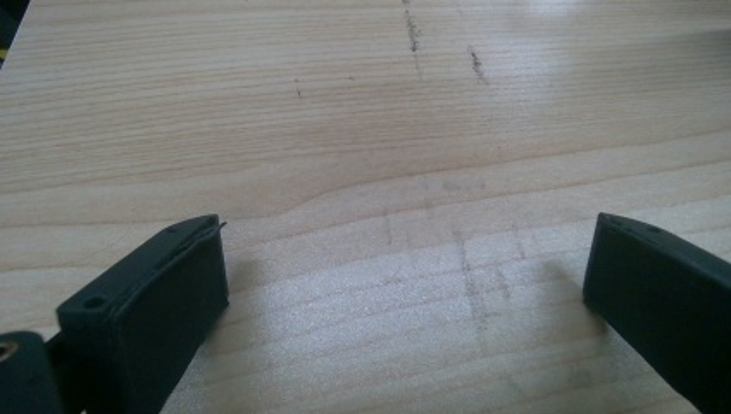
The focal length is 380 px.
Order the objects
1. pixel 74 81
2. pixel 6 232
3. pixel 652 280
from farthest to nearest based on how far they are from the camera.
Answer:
1. pixel 74 81
2. pixel 6 232
3. pixel 652 280

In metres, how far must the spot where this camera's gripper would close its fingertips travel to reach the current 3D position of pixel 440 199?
0.018

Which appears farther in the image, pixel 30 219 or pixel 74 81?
pixel 74 81

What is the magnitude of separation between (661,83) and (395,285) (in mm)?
125

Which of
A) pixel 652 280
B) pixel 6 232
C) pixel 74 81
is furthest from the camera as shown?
pixel 74 81

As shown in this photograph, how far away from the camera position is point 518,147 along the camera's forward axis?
4.94 inches

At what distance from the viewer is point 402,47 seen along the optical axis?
0.144 metres

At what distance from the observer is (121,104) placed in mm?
133

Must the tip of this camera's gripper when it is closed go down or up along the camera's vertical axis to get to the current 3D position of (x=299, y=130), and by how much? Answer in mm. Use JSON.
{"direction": "up", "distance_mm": 34}

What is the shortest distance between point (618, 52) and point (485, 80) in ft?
0.183

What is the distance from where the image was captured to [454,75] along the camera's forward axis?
13.9 centimetres

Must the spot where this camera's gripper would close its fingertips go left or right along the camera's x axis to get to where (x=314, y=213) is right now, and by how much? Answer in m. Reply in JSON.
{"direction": "left", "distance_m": 0.025}

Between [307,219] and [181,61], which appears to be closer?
[307,219]

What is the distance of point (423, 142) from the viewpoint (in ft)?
0.414

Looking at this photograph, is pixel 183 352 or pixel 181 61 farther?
pixel 181 61

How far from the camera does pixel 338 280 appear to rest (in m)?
0.106

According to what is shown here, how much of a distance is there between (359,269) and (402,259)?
0.042 ft

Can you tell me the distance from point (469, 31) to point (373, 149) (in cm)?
6.7

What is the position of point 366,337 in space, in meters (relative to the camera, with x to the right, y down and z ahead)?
(0.000, 0.035, 0.100)

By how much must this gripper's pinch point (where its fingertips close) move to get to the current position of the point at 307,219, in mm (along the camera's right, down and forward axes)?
(-27, -4, 1)

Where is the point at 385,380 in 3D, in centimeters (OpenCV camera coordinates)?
(0.5, 4.4, 9.5)

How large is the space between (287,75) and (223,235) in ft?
0.212

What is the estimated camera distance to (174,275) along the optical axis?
68 mm

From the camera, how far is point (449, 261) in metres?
0.109

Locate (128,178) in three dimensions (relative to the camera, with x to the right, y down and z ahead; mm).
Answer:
(-77, -9, 121)

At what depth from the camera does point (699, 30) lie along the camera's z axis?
14.9 centimetres

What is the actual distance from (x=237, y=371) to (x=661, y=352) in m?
0.093
